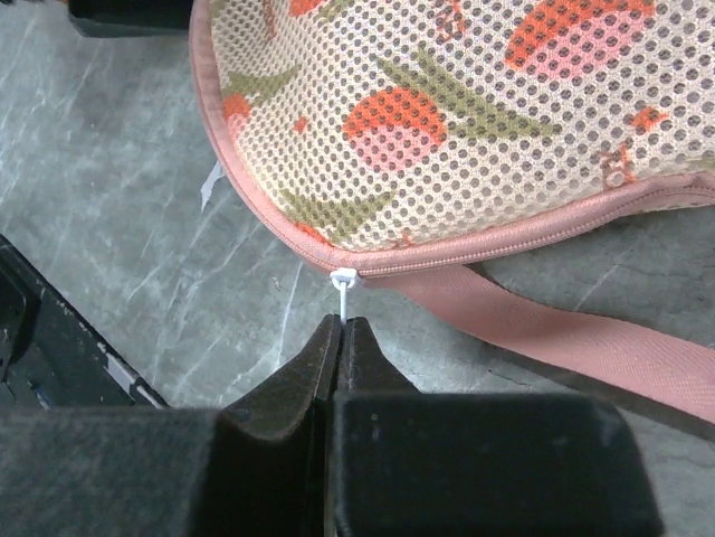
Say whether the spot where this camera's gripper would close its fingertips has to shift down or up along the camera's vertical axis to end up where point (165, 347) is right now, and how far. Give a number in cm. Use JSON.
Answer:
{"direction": "down", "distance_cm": 2.5}

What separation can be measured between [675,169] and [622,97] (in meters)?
0.02

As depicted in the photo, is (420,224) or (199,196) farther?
(199,196)

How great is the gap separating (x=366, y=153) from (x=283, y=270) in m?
0.10

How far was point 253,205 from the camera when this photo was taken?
16.3 centimetres

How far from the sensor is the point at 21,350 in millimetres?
357

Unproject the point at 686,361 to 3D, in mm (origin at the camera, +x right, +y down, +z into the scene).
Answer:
(90, 25, 129)

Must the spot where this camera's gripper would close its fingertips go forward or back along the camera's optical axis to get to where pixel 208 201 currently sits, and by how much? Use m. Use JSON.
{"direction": "forward", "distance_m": 0.112}

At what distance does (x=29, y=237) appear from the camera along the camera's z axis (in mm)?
384

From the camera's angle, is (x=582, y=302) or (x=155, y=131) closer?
(x=582, y=302)

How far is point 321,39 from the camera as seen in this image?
0.510ft

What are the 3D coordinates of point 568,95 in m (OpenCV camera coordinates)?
(0.054, -0.044, 0.122)

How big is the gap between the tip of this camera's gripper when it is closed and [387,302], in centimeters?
4.4

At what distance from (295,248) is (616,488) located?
0.13m

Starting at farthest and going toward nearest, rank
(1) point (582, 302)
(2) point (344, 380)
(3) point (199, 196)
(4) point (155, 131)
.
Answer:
1. (4) point (155, 131)
2. (3) point (199, 196)
3. (1) point (582, 302)
4. (2) point (344, 380)

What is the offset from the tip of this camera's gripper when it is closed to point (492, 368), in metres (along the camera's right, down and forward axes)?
(0.049, 0.016, 0.015)

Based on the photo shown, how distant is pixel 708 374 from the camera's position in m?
0.13

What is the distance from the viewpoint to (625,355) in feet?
0.45

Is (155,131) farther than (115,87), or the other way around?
(115,87)

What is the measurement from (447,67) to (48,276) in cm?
34.2

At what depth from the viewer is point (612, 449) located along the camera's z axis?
0.103 ft

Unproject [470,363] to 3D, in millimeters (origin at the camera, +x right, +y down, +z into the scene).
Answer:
(40, 33, 168)

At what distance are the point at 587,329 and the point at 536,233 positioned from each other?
0.04 meters

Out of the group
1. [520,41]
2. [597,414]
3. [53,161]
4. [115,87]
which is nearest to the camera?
[597,414]

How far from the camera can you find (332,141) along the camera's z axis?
0.15 meters

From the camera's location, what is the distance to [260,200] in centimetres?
16.1
